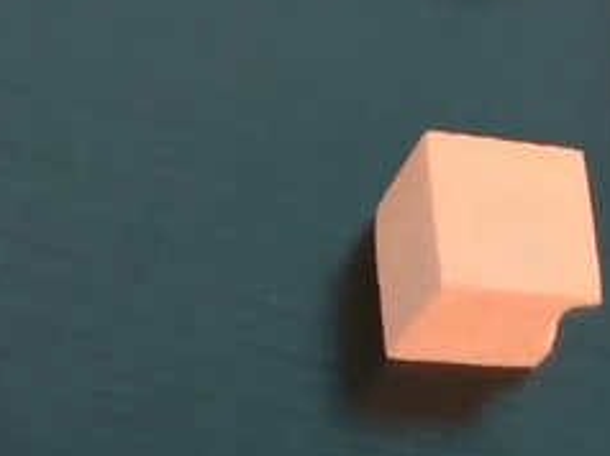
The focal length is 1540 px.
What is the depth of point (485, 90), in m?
0.390
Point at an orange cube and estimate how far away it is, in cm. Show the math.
Position in the image: (485, 234)
Endpoints: (488, 139), (488, 365)
Size in the image = 365 - 139 = 226 px
Physical size ≈ 5.1 cm
Distance from the camera = focal length · physical size / size in the image = 1540 · 5.1 / 226 = 34.8 cm
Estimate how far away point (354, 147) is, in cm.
36.7
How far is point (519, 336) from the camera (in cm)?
34.5
